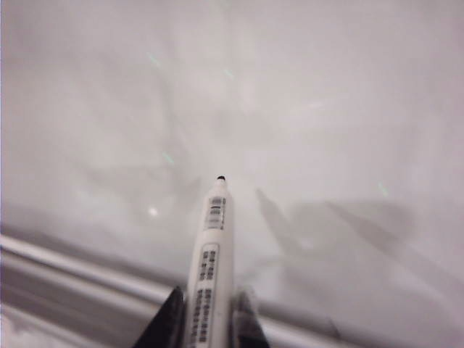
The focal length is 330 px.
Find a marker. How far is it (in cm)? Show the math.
Pixel: (211, 253)
Endpoints: (192, 261), (234, 263)
Span in pixels = √((234 - 192)² + (263 - 261)²) = 42 px
Physical span ≈ 1.4 cm
Distance = focal length × physical span / span in pixels = 330 × 1.4 / 42 = 11.0 cm
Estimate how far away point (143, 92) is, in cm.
25.5
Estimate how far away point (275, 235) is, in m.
0.266
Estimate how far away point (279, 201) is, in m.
0.252
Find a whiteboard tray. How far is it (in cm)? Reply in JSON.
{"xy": [65, 264], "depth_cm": 37.8}
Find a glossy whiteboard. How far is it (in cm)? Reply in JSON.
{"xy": [304, 94], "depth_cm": 21.2}
